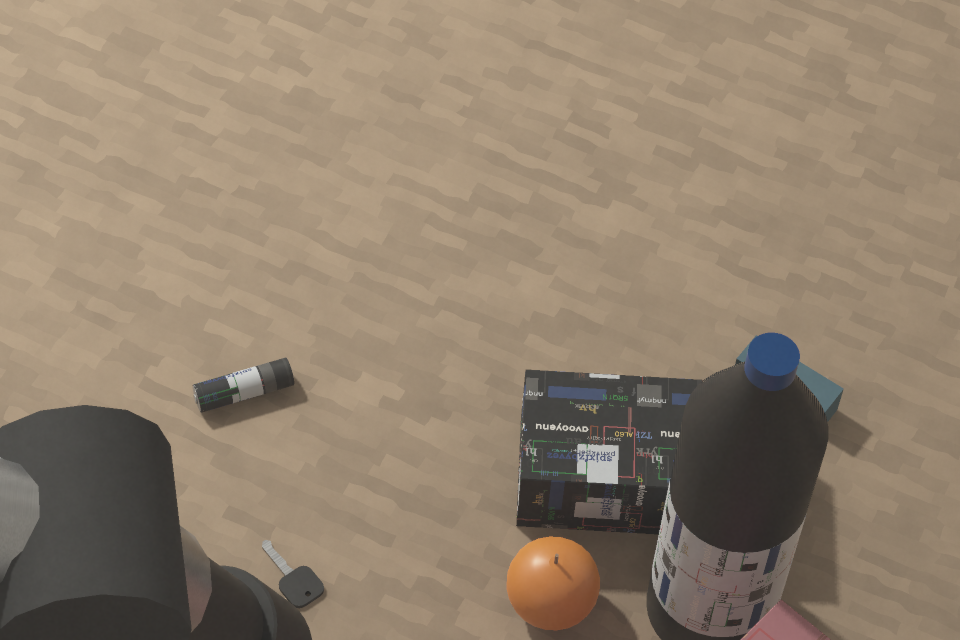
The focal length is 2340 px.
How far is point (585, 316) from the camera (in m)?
1.733
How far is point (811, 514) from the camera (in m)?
1.644
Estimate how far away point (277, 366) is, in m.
1.673
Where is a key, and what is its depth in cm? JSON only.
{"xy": [295, 580], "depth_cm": 159.6}
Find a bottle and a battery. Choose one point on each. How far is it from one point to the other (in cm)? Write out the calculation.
Bottle: pixel (736, 496), depth ≈ 139.5 cm
Battery: pixel (243, 385), depth ≈ 166.5 cm
Gap across the image ≈ 32.6 cm
Depth gap = 166.5 - 139.5 = 27.0 cm
Straight-line distance = sqrt(gap across the image^2 + depth gap^2) = sqrt(32.6^2 + 27.0^2) = 42.3 cm
